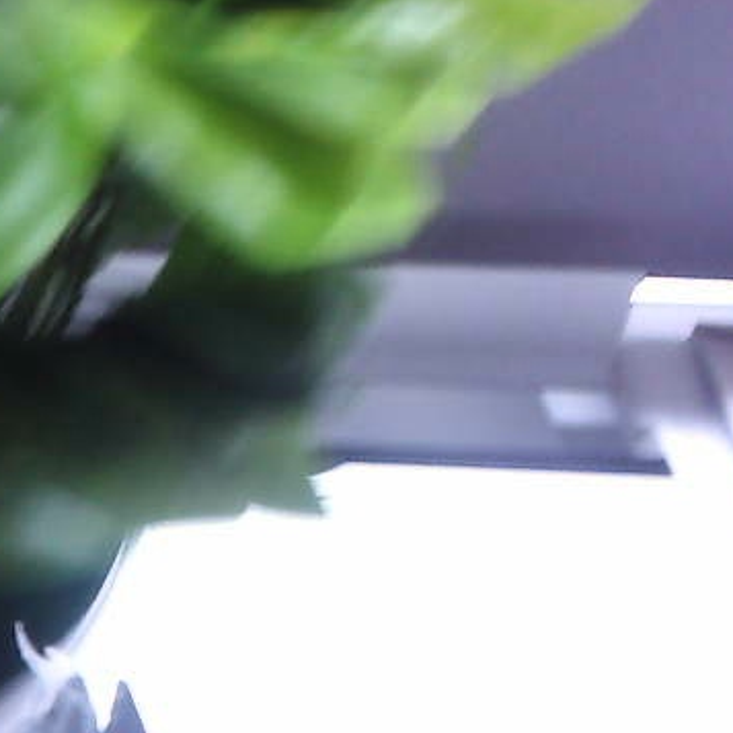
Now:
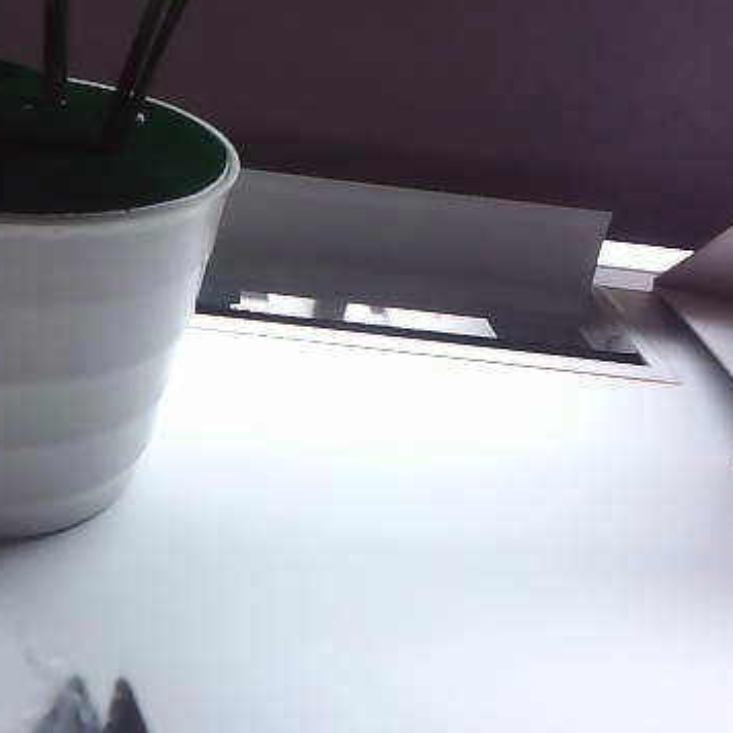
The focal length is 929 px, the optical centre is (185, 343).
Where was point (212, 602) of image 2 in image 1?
out of view
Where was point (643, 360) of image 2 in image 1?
[670, 470]
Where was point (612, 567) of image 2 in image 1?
out of view
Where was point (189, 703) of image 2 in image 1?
out of view
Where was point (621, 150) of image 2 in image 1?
[653, 194]
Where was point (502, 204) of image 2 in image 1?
[508, 274]
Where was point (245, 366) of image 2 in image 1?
[205, 547]
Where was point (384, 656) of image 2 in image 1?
out of view
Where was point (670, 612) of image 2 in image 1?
out of view
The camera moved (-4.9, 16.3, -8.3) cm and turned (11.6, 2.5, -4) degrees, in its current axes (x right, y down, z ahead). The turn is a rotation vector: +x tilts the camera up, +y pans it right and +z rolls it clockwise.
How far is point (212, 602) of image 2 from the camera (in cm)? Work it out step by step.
In image 1: out of view, so can't triangulate
Estimated depth ≈ 32.6 cm
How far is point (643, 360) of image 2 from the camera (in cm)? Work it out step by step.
In image 1: (670, 470)
Lens distortion: small
Without the rotation = (670, 470) rotated by (-11.6, -2.5, 4) degrees = (627, 699)
Parallax in y = 699 − 360 = 339 px
Pixels from centre = 699 − 343 = 356 px
Depth = (focal length × move down − pixels from centre × move ahead) ÷ parallax = (929 × 16.3 − 356 × (-8.3)) ÷ 339 = (15142.7 − (-2954.8)) ÷ 339 = 18097.5 ÷ 339 = 53.4 cm
